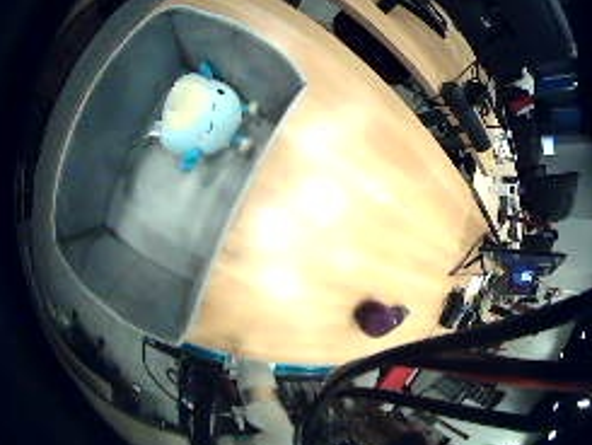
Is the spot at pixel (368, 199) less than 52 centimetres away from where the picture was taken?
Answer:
Yes
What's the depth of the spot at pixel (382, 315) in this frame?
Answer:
37.7 centimetres
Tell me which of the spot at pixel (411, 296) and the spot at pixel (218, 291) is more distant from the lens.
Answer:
The spot at pixel (411, 296)
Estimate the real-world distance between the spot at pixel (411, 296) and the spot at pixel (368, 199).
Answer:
37.3 centimetres
